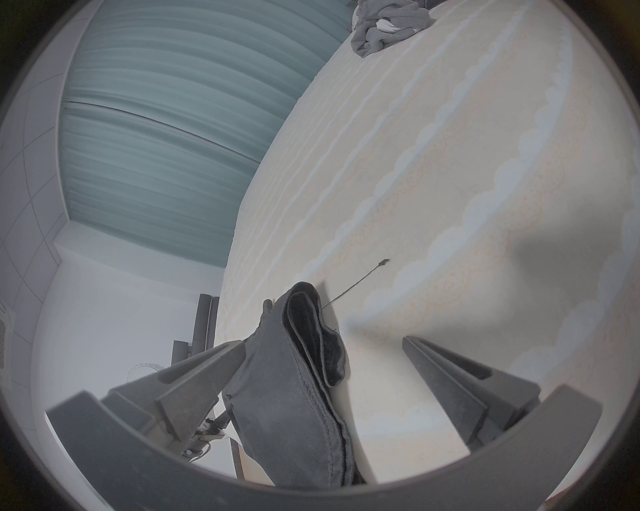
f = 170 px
Prompt: From the camera, how far is the spot at pixel (x=247, y=318)?
1) 187 mm
2) 339 mm
3) 103 mm
Response: 2) 339 mm

Prompt: From the camera, how far is the spot at pixel (x=252, y=321)?
1) 309 mm
2) 150 mm
3) 636 mm
4) 1310 mm
Response: 1) 309 mm

Prompt: From the camera, how far is the spot at pixel (x=469, y=201)?
1) 52 mm
2) 76 mm
3) 110 mm
Response: 2) 76 mm

Prompt: From the camera, how far is the spot at pixel (x=469, y=318)?
1) 63 mm
2) 120 mm
Response: 1) 63 mm

Prompt: From the camera, how far is the spot at pixel (x=473, y=323)?
1) 126 mm
2) 30 mm
3) 61 mm
Response: 3) 61 mm

Prompt: From the camera, how far is the spot at pixel (x=203, y=255)?
1) 963 mm
2) 2063 mm
Response: 2) 2063 mm

Prompt: I need to know: is the spot at pixel (x=343, y=115) over 400 mm from the camera?
1) No
2) Yes
Response: 1) No

